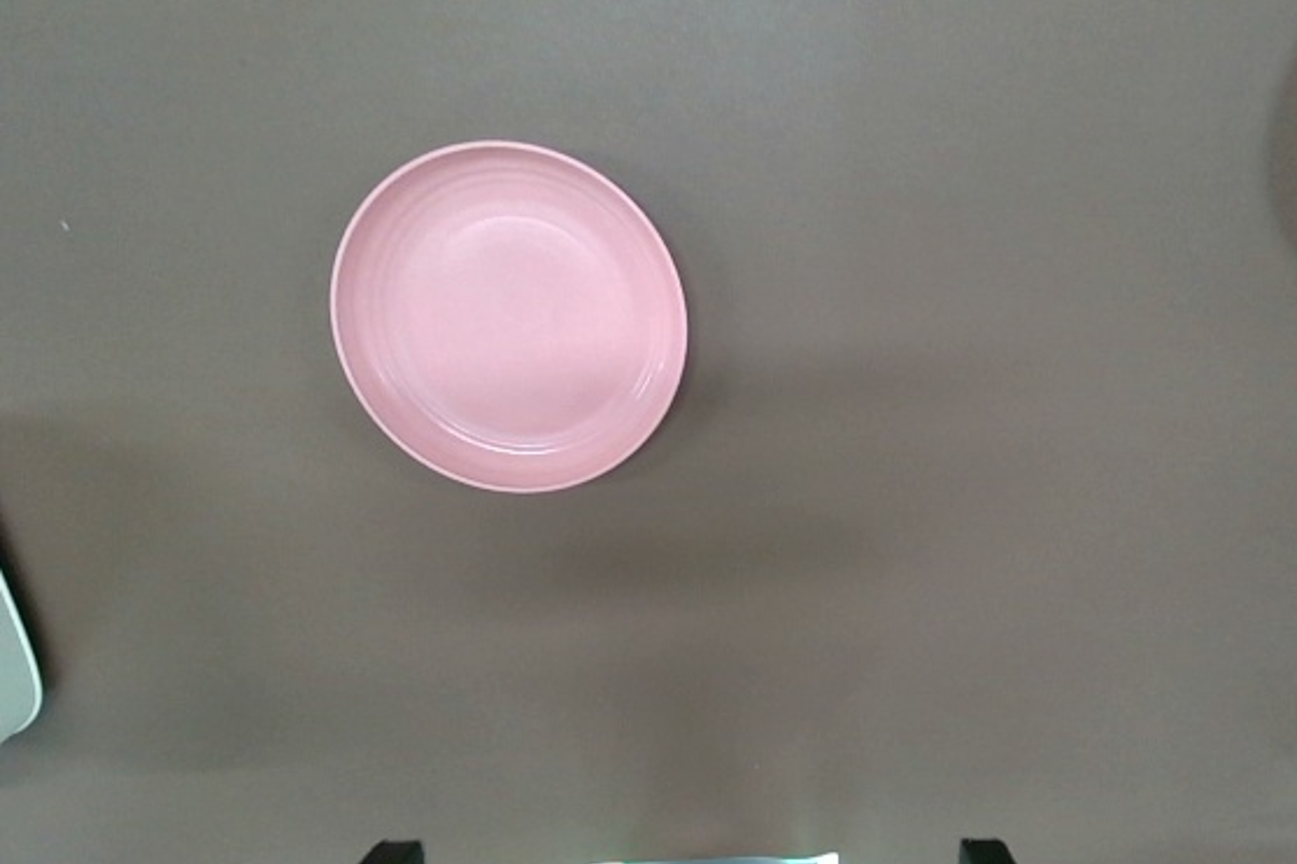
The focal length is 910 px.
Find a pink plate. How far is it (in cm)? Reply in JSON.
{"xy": [511, 317], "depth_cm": 52.8}
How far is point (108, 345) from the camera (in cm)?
52.2
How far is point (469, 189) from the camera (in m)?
0.497
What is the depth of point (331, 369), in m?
0.538
